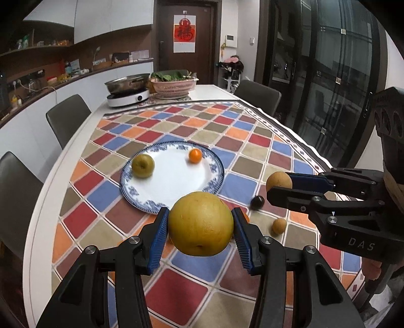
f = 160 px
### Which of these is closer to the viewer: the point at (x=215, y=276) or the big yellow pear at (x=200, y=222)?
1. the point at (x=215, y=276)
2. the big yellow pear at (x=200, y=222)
2. the big yellow pear at (x=200, y=222)

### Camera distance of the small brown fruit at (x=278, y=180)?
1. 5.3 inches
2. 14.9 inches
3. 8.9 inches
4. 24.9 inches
1. 5.3 inches

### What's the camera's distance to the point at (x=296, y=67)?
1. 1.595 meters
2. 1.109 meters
2. 1.109 meters

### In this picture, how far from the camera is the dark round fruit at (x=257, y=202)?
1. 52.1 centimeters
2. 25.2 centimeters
2. 25.2 centimeters

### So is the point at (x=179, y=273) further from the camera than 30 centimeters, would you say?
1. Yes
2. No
2. No

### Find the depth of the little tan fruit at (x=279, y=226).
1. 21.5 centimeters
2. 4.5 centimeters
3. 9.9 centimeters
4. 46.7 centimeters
1. 21.5 centimeters

